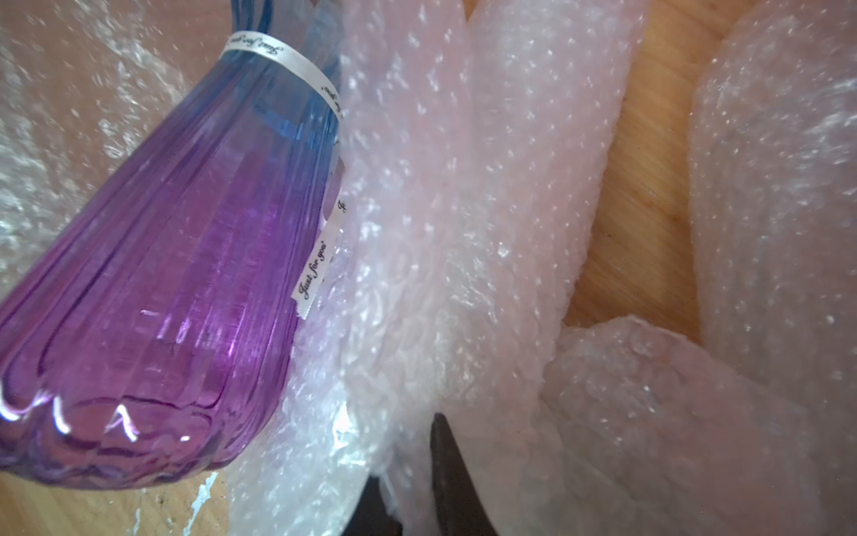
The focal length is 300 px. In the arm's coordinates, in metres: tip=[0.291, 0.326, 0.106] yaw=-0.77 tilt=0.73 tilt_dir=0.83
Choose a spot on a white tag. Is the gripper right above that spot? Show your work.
White tag: at (301, 291)
Where the gripper would land: (426, 393)
Gap right in the image ≈ -0.049 m
Gap up in the image ≈ 0.045 m
Image right, in the arm's axes = (cos(yaw), sin(yaw)) = (cos(-0.77), sin(-0.77)) = (0.718, -0.696)
Image up, in the arm's axes = (-sin(yaw), cos(yaw)) = (0.696, 0.718)
Move = gap right × image right + gap up × image up = -0.049 × (0.718, -0.696) + 0.045 × (0.696, 0.718) = (-0.004, 0.066) m
New position = tip + move = (0.291, 0.326) + (-0.004, 0.066) = (0.287, 0.392) m
Distance to move = √((-0.004)² + 0.066²) = 0.066 m
Lined up (within 0.02 m)? 0.066 ≥ 0.02, so no
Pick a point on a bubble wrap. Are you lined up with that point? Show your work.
Bubble wrap: at (775, 110)
Where the gripper would land: (426, 393)
Gap right in the image ≈ 0.170 m
Gap up in the image ≈ 0.130 m
Image right, in the arm's axes = (cos(yaw), sin(yaw)) = (cos(-0.77), sin(-0.77)) = (0.718, -0.696)
Image up, in the arm's axes = (-sin(yaw), cos(yaw)) = (0.696, 0.718)
Move = gap right × image right + gap up × image up = 0.170 × (0.718, -0.696) + 0.130 × (0.696, 0.718) = (0.213, -0.025) m
New position = tip + move = (0.291, 0.326) + (0.213, -0.025) = (0.504, 0.301) m
Distance to move = √(0.213² + (-0.025)²) = 0.214 m
Lined up (within 0.02 m)? 0.214 ≥ 0.02, so no
